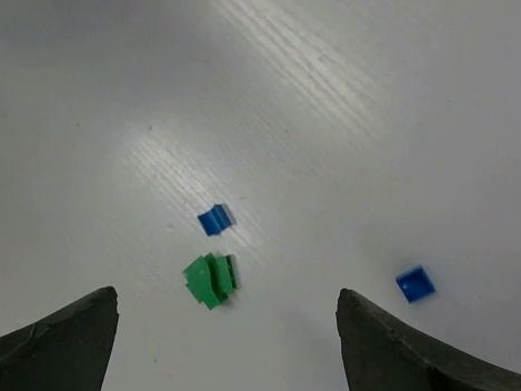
### What's the remaining forward stroke to the small blue brick located at (416, 284)?
0.059 meters

### Lateral offset, tool tip to the small blue brick located at (416, 284)?
right 0.103 meters

